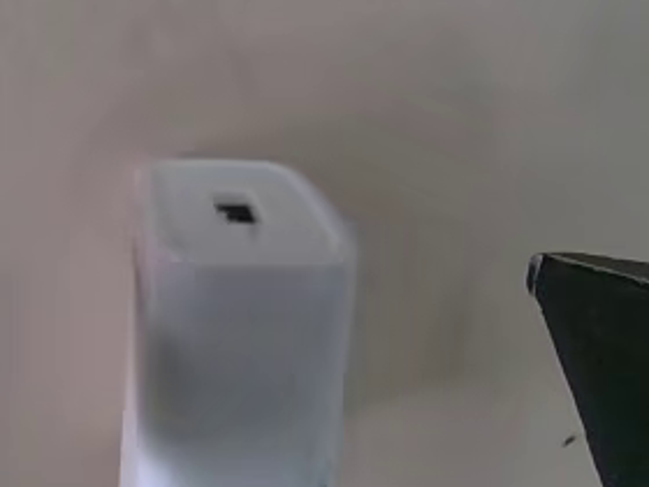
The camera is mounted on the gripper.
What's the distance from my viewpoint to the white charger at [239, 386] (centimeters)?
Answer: 9.7 centimeters
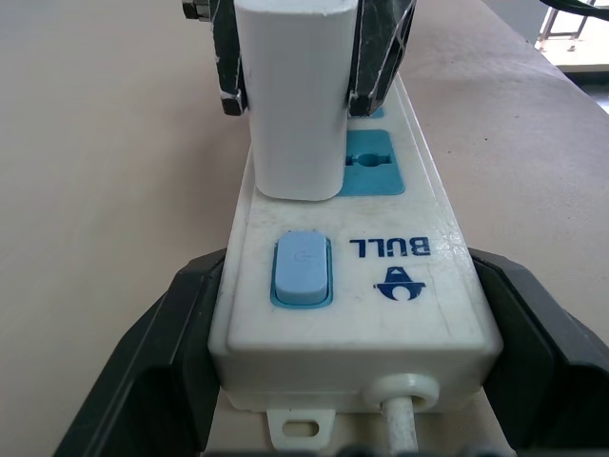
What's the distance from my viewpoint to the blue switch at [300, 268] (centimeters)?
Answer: 8.2 centimeters
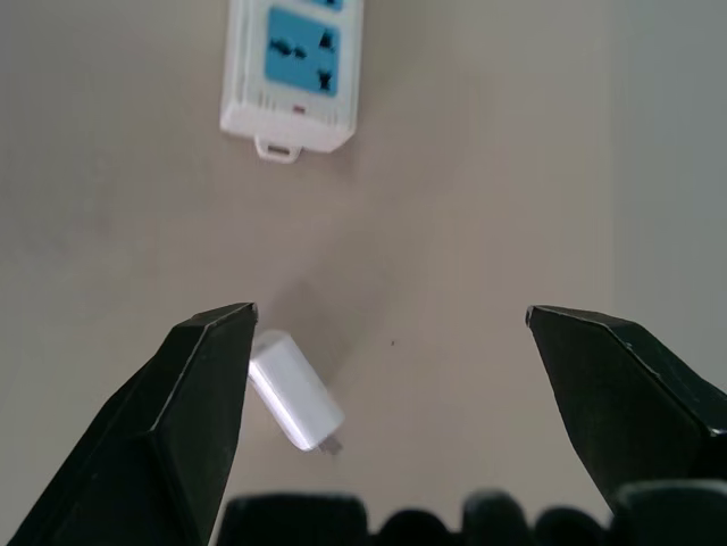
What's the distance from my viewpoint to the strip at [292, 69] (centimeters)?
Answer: 18.2 centimeters
